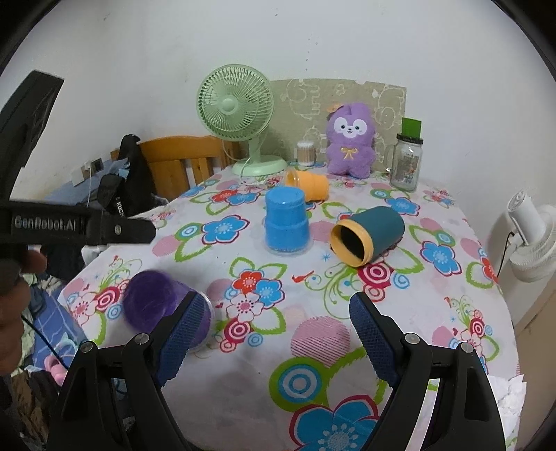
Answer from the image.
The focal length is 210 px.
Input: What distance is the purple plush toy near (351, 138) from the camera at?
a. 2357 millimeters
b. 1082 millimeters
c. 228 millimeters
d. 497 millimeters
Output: d. 497 millimeters
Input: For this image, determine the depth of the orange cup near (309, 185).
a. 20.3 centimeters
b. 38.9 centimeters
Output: b. 38.9 centimeters
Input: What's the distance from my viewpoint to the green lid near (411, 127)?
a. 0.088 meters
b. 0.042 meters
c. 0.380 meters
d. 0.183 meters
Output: c. 0.380 meters
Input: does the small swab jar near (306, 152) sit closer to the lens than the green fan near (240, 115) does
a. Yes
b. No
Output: b. No
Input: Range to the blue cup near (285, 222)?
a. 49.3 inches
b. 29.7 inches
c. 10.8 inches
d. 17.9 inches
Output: c. 10.8 inches
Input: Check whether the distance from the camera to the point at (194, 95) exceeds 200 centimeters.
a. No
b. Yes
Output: a. No
